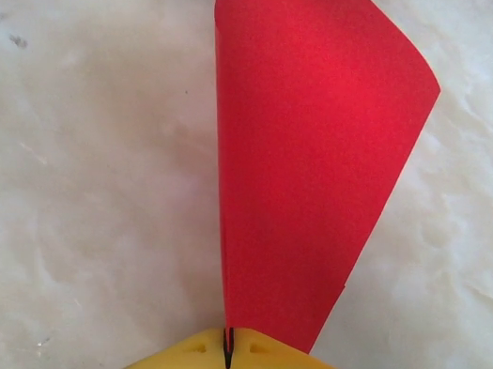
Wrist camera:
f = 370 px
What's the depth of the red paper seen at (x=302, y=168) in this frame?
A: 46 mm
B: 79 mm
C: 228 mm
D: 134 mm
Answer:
D
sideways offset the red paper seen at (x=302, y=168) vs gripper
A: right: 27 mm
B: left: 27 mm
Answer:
A
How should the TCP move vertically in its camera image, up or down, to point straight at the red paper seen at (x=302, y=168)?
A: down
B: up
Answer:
B
